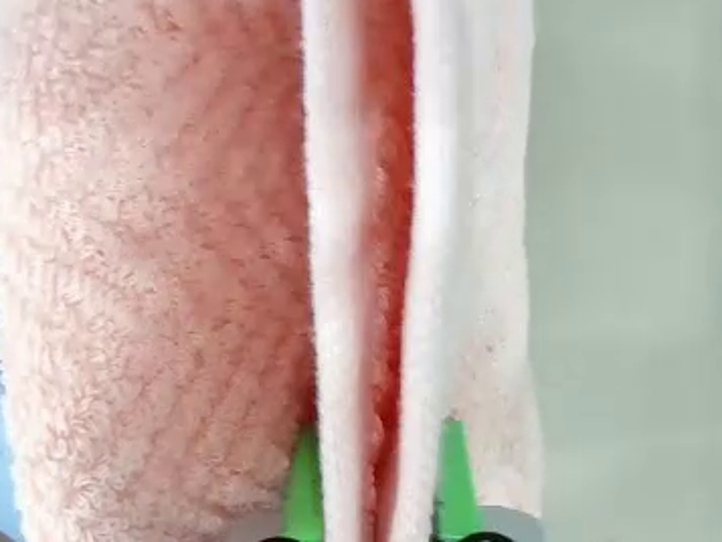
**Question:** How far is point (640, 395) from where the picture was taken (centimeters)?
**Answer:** 48.7 centimetres.

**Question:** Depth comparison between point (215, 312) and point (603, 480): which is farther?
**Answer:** Point (603, 480).

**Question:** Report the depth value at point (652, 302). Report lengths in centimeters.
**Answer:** 47.6 centimetres.

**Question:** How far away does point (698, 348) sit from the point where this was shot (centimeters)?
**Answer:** 46.9 centimetres.

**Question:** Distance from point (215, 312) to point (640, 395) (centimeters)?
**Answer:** 42.6 centimetres.

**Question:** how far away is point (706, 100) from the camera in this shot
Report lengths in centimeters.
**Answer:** 44.5 centimetres.

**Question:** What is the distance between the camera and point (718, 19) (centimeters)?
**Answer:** 43.3 centimetres.

